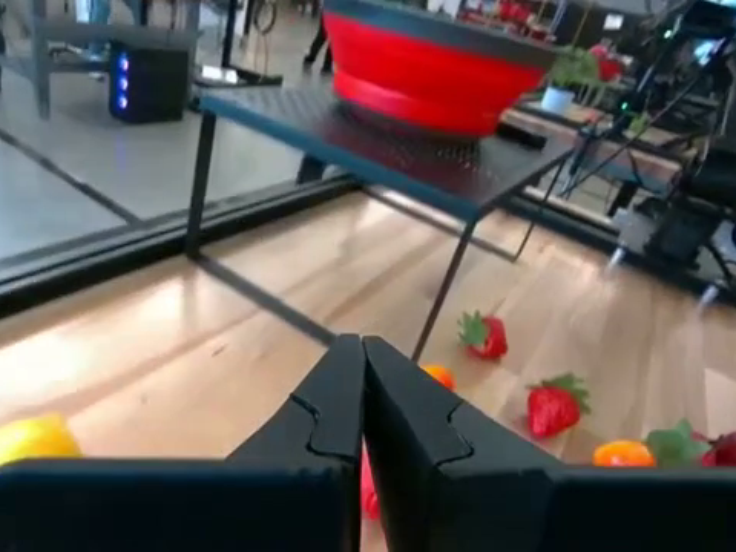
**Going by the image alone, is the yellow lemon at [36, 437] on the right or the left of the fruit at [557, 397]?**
left

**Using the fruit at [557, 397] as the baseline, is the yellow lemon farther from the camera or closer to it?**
closer

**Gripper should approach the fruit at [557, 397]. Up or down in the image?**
down

